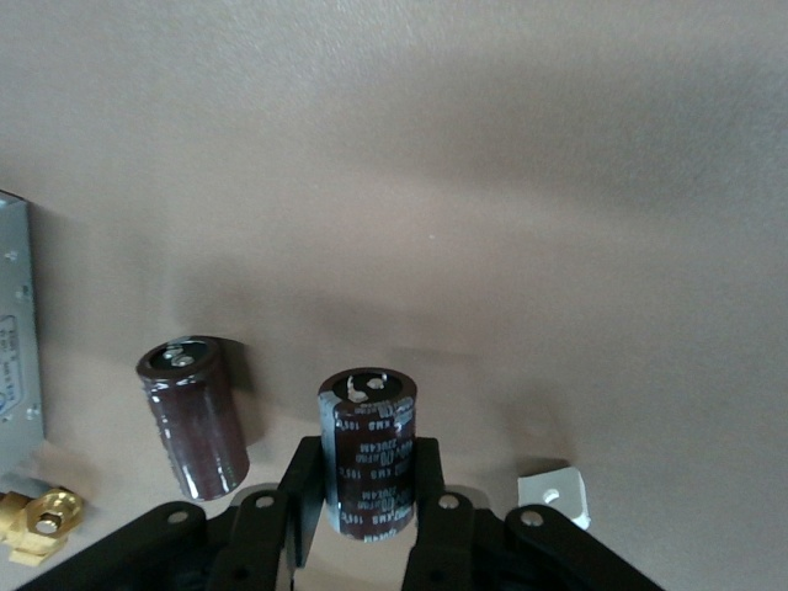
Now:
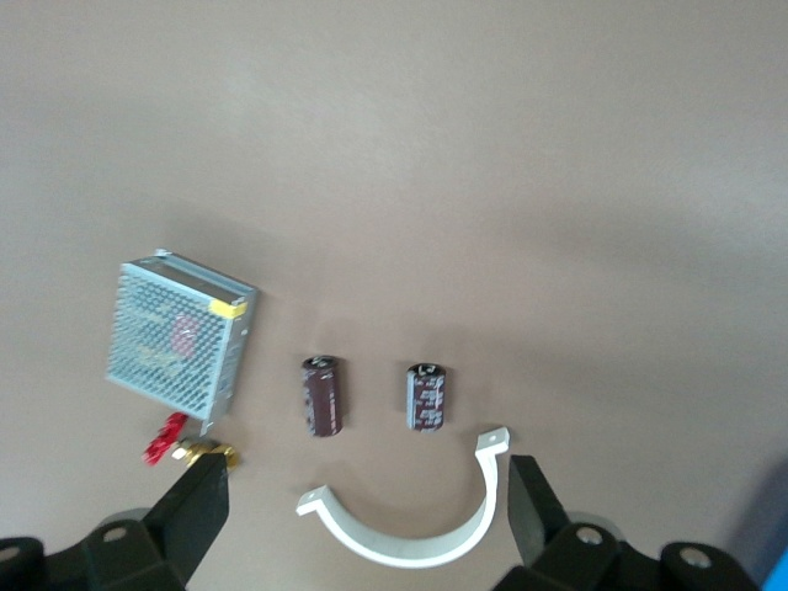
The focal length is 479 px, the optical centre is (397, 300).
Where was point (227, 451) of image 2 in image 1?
[58, 500]
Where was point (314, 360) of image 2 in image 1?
[169, 350]
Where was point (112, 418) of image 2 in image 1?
out of view
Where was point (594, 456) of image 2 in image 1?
[752, 510]
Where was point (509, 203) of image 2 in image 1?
out of view
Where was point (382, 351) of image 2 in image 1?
[311, 323]
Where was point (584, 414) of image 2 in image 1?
[746, 438]
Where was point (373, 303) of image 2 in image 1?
[279, 219]
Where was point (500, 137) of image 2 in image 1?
out of view
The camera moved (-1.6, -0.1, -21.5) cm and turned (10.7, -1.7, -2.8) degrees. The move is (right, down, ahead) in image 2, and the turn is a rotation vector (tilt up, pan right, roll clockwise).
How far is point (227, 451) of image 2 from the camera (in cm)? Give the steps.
In image 1: (58, 500)
Lens distortion: small
Corrected for the turn = (58, 500) rotated by (-10.7, 1.7, 2.8) degrees = (35, 591)
Shift in x = 35 − 227 = -192 px
Pixels from centre = 35 − 397 = -362 px
Depth = (focal length × move right − pixels from centre × move ahead) / shift = (479 × (-1.6) − (-362) × (-21.5)) / (-192) = (-766.4 − 7783) / (-192) = -8549.4 / (-192) = 44.5 cm
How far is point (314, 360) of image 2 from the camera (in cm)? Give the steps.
In image 1: (169, 350)
Lens distortion: small
Corrected for the turn = (169, 350) rotated by (-10.7, 1.7, 2.8) degrees = (174, 431)
Shift in x = 174 − 314 = -140 px
Pixels from centre = 174 − 397 = -223 px
Depth = (focal length × move right − pixels from centre × move ahead) / shift = (479 × (-1.6) − (-223) × (-21.5)) / (-140) = (-766.4 − 4794.5) / (-140) = -5560.9 / (-140) = 39.7 cm
